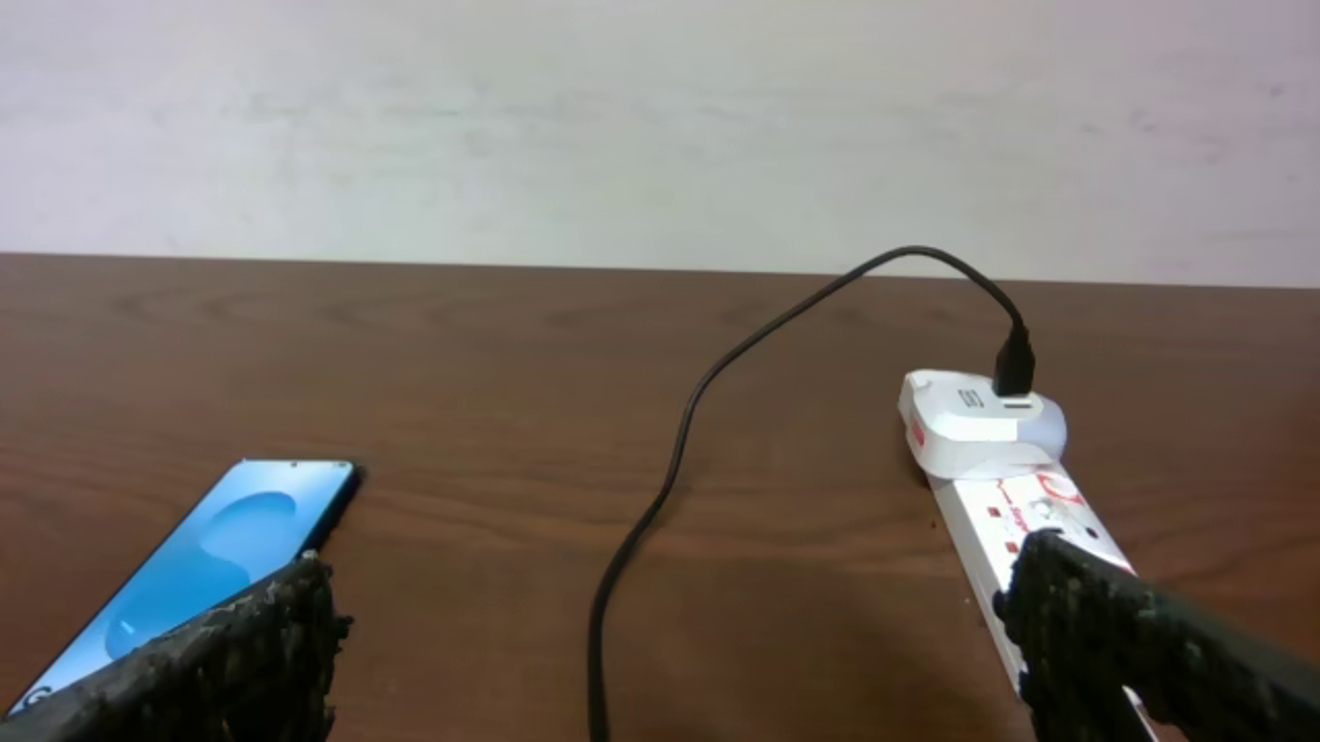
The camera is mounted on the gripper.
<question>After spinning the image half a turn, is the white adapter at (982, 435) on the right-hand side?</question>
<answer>no</answer>
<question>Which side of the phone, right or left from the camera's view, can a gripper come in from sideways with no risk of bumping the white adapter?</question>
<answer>left</answer>
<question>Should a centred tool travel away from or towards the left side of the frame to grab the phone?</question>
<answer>towards</answer>
